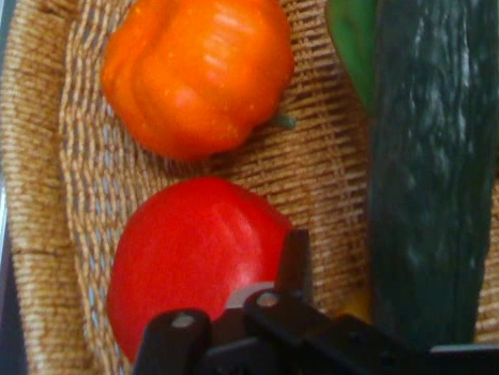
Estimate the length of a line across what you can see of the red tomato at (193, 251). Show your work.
Real span ≈ 6.2 cm
Opposite edges: (107, 296), (276, 209)
Span in the image = √((276 − 107)² + (296 − 209)²) = 190 px
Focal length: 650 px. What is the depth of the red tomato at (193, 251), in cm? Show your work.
Depth = focal length × real span ÷ span in the image = 650 × 6.2 ÷ 190 = 21.2 cm
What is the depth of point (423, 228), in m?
0.169
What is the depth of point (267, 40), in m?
0.232
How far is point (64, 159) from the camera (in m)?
0.254
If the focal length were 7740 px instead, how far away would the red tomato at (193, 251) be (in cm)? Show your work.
Depth = focal length × real span ÷ span in the image = 7740 × 6.2 ÷ 190 = 252.6 cm
